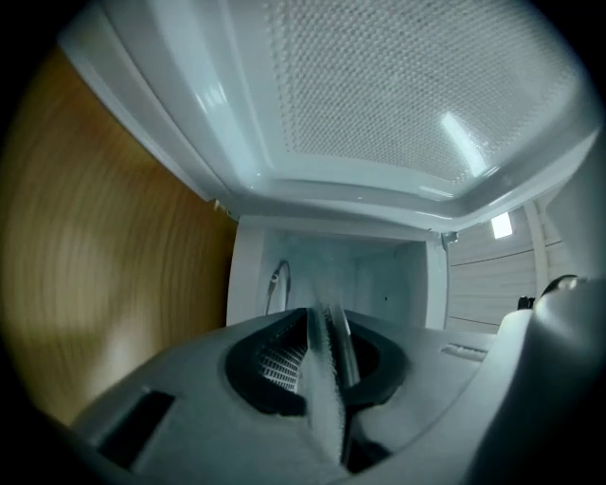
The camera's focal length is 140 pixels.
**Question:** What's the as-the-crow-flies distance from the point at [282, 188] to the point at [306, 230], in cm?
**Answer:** About 5.3 cm apart.

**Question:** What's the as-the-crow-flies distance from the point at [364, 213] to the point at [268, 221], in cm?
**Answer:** About 8.0 cm apart.

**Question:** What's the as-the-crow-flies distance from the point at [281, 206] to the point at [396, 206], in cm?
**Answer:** About 8.0 cm apart.

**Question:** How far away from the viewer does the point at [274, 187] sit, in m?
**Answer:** Maybe 0.085 m.

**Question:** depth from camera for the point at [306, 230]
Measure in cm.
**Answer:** Around 13.1 cm.

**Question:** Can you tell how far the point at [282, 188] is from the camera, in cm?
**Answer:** I'd estimate 8.5 cm.

